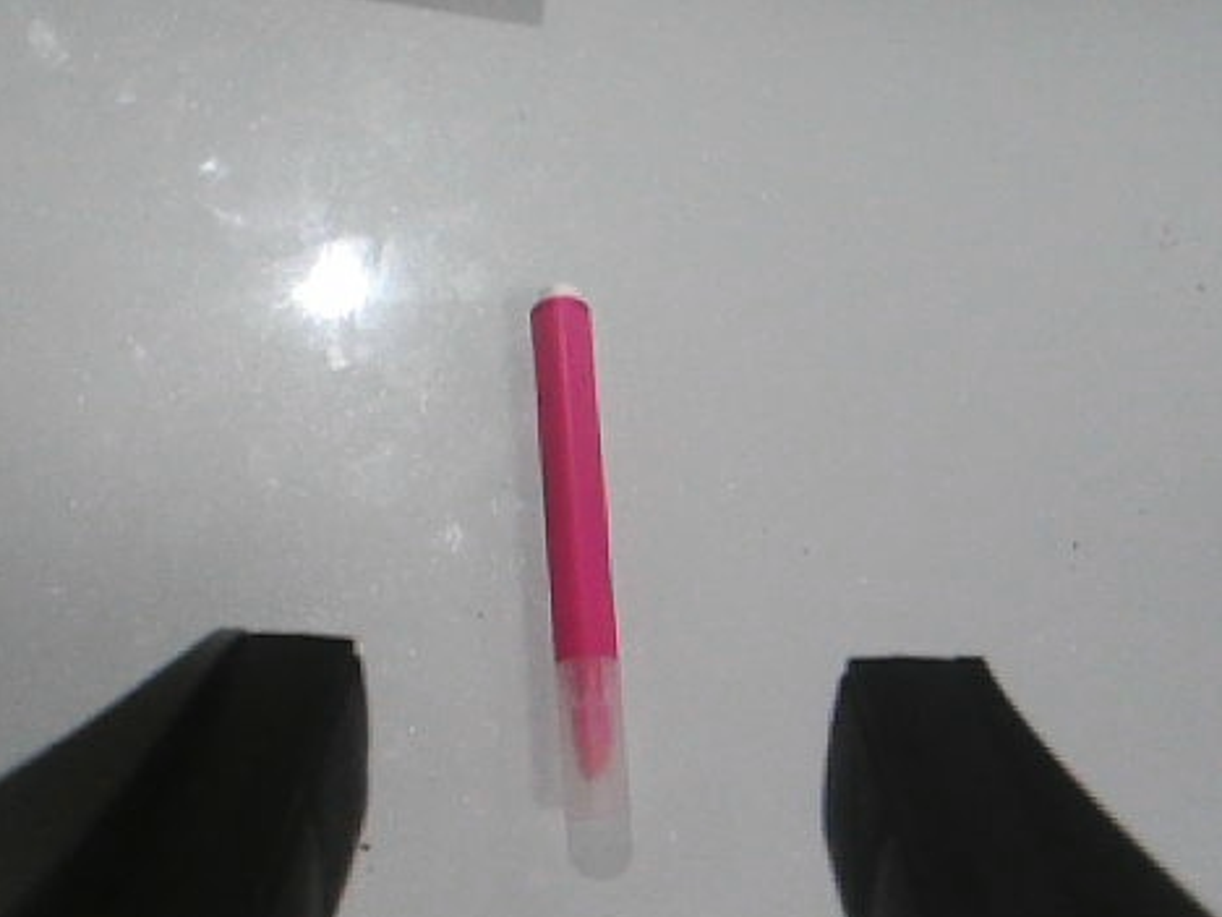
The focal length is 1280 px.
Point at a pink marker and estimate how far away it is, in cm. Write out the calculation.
Position in the image: (560, 325)
Opposite edges: (560, 288), (602, 874)
Apparent size = √((602 - 560)² + (874 - 288)²) = 588 px
Real size ≈ 14.3 cm
Depth = focal length × real size / apparent size = 1280 × 14.3 / 588 = 31.1 cm
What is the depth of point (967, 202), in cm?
37.2
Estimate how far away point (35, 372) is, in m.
0.321
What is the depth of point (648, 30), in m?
0.381
